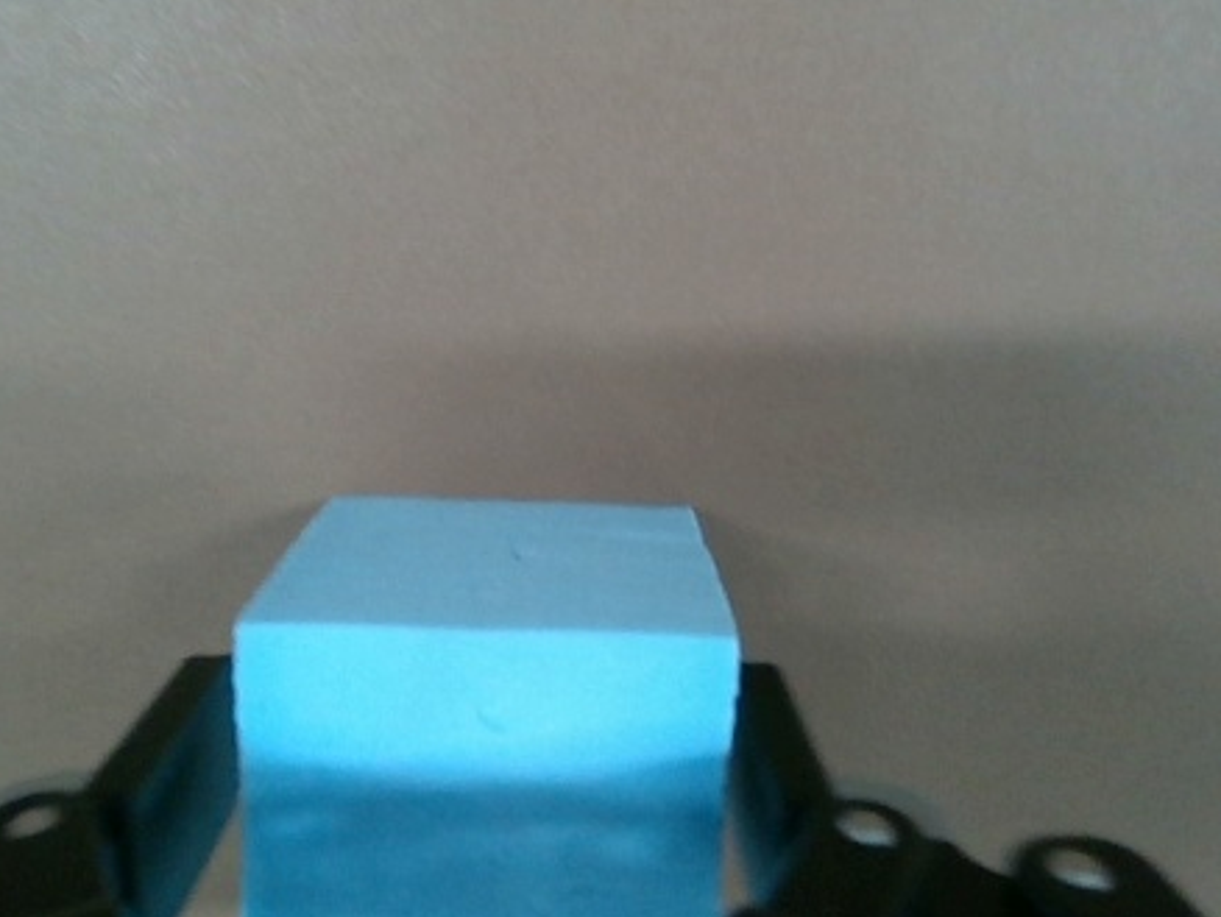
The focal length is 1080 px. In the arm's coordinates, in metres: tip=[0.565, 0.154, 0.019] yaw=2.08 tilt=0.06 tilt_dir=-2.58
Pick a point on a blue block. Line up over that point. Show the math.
Blue block: pixel (489, 717)
Going straight down, the gripper lands at: (490, 706)
Gap right in the image ~ 0.002 m
Gap up in the image ~ 0.015 m
Image right, in the arm's axes = (cos(yaw), sin(yaw)) = (cos(2.08), sin(2.08)) = (-0.487, 0.873)
Image up, in the arm's axes = (-sin(yaw), cos(yaw)) = (-0.873, -0.487)
Move = gap right * image right + gap up * image up = 0.002 * (-0.487, 0.873) + 0.015 * (-0.873, -0.487) = (-0.014, -0.006) m
New position = tip + move = (0.565, 0.154) + (-0.014, -0.006) = (0.551, 0.148) m
Length of the move = sqrt((-0.014)**2 + (-0.006)**2) = 0.015 m
Lined up before the move (within 0.02 m)? 0.015 < 0.02, so yes
